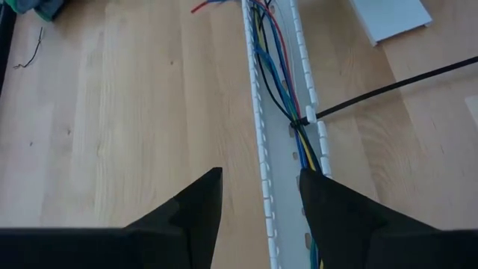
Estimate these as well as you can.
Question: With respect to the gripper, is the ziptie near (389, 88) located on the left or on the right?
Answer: Right

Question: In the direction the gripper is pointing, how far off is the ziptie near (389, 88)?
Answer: 12.3cm

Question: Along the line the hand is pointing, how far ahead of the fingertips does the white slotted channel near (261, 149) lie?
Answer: 8.4cm

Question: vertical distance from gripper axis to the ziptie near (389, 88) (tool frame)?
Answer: Up 2.2cm

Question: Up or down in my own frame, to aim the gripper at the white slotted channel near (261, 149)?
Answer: Down

